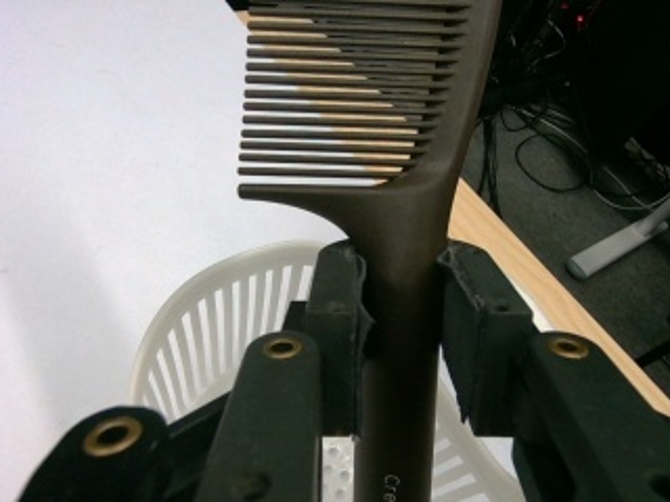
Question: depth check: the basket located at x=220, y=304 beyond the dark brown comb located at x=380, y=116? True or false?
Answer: true

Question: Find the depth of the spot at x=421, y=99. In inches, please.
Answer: Estimated at 3 in.

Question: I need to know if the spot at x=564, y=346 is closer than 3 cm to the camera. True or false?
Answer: false

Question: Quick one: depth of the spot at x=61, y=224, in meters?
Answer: Depth: 0.26 m.

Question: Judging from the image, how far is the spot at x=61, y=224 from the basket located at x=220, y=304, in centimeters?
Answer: approx 14 cm

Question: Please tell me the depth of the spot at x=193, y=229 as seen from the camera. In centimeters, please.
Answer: Roughly 28 cm from the viewpoint.

